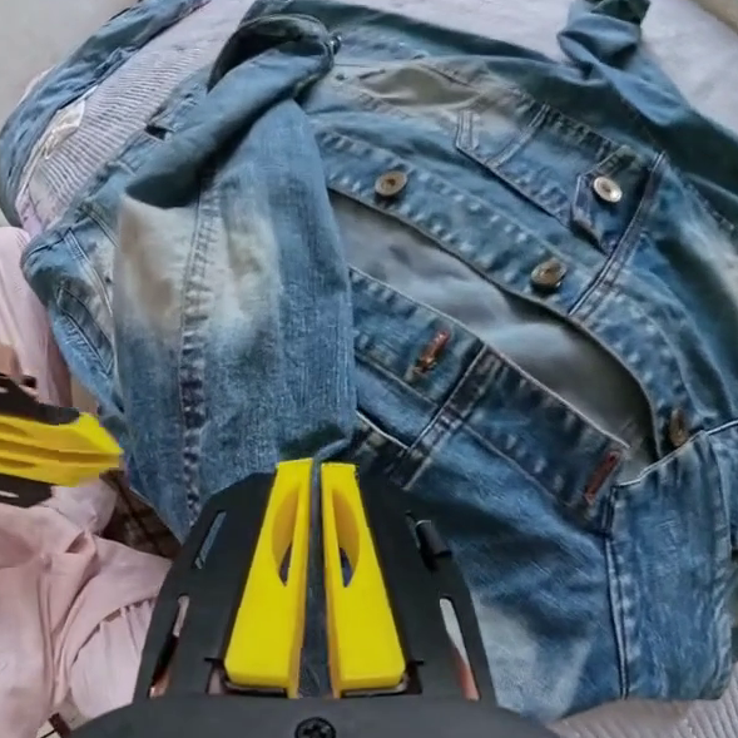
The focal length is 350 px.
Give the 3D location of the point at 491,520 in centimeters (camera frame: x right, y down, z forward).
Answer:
(6.7, 7.6, 16.9)

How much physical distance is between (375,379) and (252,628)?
6.18 inches

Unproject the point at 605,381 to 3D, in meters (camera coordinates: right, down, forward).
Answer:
(0.131, 0.000, 0.175)

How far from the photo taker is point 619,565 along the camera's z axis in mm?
149

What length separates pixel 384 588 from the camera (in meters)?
0.066

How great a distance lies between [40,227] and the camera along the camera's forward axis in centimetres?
38.6

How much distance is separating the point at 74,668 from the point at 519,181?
61.0cm

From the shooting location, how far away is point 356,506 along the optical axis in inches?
3.55

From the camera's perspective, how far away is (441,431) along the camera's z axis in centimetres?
18.7

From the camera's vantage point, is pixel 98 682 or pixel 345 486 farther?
pixel 98 682

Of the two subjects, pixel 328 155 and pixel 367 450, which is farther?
pixel 328 155

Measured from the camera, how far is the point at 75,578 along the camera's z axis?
0.259 meters

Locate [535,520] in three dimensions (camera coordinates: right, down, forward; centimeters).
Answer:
(9.1, 7.5, 16.5)

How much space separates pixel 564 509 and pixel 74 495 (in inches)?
20.86

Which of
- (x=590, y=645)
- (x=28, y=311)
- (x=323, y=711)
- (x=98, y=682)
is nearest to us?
(x=323, y=711)

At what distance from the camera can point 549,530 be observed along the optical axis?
16.2cm

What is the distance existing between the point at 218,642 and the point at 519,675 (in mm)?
188

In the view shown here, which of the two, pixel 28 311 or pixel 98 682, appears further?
pixel 28 311

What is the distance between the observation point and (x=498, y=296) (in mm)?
209

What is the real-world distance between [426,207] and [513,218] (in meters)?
0.057

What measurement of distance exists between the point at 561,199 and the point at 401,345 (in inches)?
6.52

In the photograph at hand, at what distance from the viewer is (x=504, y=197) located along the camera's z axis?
230mm

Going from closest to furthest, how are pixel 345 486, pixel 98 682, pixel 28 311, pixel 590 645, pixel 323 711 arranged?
pixel 323 711 < pixel 345 486 < pixel 590 645 < pixel 98 682 < pixel 28 311
